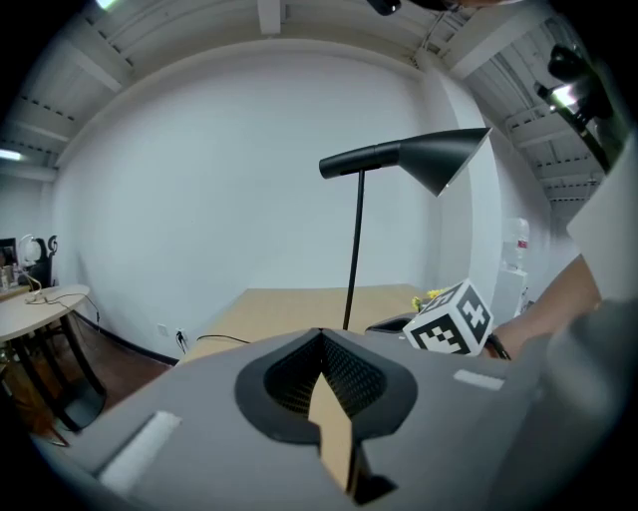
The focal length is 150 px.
The shade @ [429, 161] — depth in cm? No need to be exact. Return JSON.
Answer: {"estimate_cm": 16}
Depth to pixel [382, 368], please. Use cm. No need to be exact. Return JSON.
Answer: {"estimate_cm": 5}
distance camera pixel [279, 276]
Use cm. No need to be exact. Return JSON.
Answer: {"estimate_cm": 80}
Depth reading at pixel [207, 343] in cm? No need to be exact. Return JSON.
Answer: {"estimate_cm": 32}
Camera distance of pixel [375, 138] in cm? No need to be exact. Return JSON.
Answer: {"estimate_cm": 77}
Work out whether pixel [333, 206] or pixel [423, 351] is the more distant one. Return JSON.
Answer: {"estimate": "pixel [333, 206]"}
Quick one: depth of pixel [385, 122] in cm? No need to be exact. Return JSON.
Answer: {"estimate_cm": 76}
